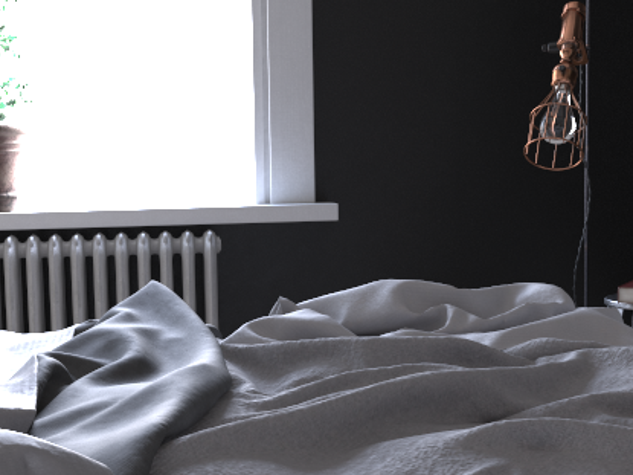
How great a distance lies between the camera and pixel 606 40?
19.0ft

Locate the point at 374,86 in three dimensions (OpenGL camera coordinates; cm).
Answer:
(23, 62, -569)

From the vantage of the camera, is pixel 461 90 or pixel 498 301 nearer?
pixel 498 301

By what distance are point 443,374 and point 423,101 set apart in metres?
3.66

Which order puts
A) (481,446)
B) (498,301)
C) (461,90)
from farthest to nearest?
(461,90) > (498,301) > (481,446)

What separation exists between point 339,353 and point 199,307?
3156 millimetres

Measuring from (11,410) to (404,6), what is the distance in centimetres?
420

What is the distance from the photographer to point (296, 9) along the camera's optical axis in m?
5.50

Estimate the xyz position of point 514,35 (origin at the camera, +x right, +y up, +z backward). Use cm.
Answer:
(80, 82, -574)

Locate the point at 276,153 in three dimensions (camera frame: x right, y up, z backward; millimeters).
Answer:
(-163, 337, -5518)

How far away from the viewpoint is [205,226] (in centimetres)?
564

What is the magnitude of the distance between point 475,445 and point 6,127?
3.73 m

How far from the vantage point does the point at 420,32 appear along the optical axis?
18.7 feet

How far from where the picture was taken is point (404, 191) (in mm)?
5723

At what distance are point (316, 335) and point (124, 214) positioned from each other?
8.53 ft

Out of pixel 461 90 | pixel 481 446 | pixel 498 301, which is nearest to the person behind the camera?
pixel 481 446

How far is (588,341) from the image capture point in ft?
8.62

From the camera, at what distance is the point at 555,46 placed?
4.52 m

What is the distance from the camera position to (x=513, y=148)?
576 centimetres

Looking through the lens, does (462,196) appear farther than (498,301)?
Yes

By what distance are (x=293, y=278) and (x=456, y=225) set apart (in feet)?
2.35

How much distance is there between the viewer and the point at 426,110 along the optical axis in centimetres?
572
